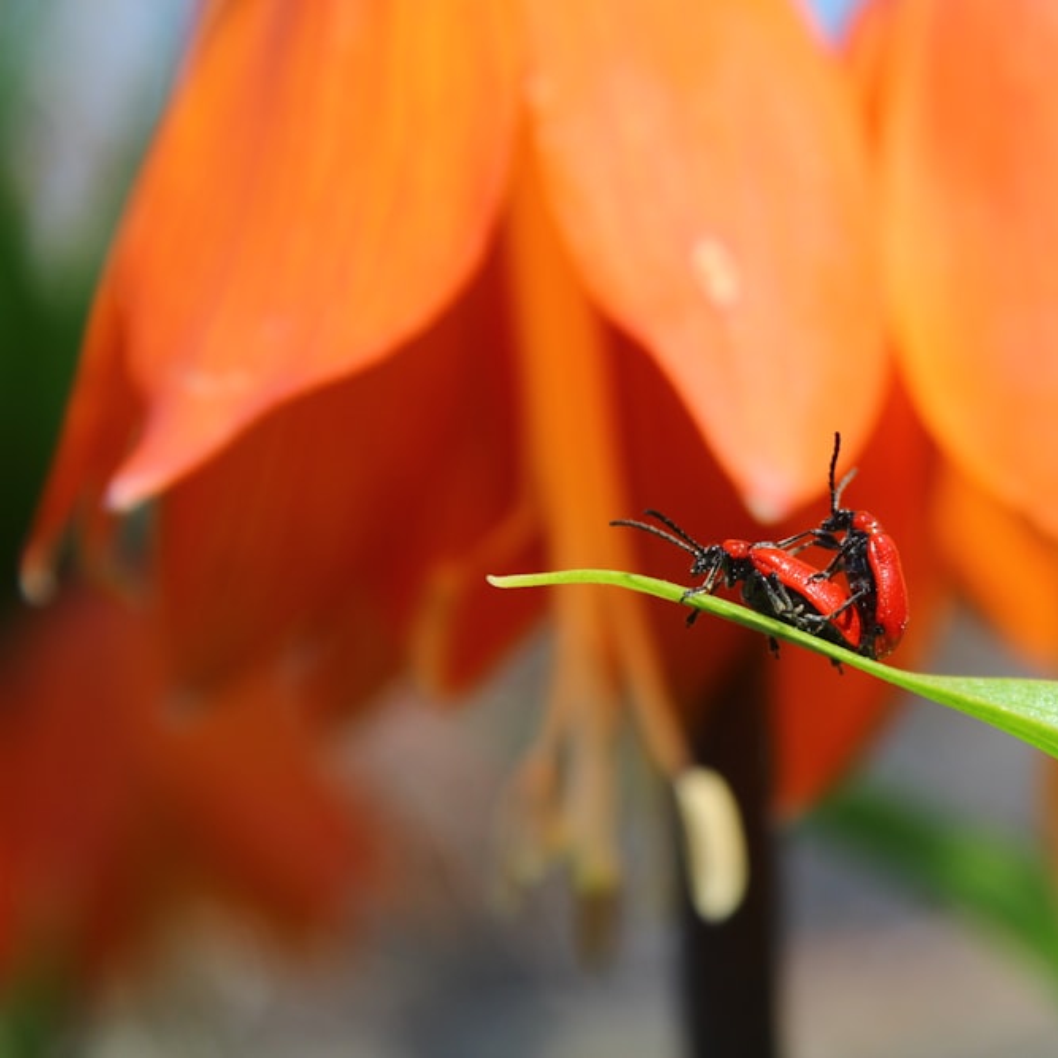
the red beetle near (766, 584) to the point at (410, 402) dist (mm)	32
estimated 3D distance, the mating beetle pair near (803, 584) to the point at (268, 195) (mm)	29
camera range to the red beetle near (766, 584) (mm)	96
